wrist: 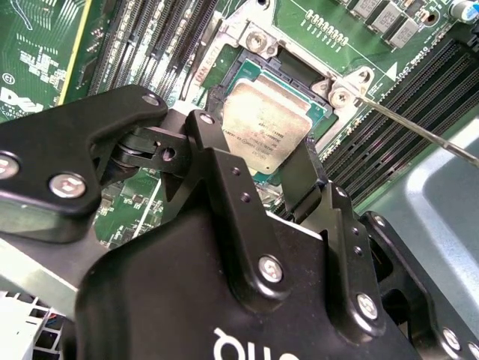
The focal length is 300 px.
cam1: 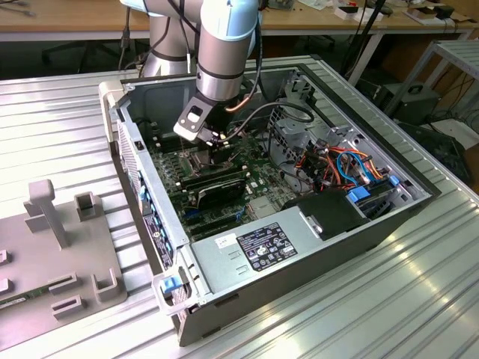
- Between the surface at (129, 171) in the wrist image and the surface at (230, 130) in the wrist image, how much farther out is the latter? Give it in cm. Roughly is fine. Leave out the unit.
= 4
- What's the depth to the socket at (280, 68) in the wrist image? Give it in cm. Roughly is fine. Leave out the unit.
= 13
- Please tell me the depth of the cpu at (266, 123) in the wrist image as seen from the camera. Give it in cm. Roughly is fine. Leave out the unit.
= 14
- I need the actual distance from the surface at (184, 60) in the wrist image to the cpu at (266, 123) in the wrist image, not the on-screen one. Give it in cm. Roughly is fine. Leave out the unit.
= 5
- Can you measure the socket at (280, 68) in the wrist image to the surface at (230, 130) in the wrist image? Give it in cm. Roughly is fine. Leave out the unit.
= 4
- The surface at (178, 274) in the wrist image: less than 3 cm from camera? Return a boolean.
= false
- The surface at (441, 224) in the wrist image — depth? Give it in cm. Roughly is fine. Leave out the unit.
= 14
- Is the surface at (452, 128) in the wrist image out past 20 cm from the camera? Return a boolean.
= false
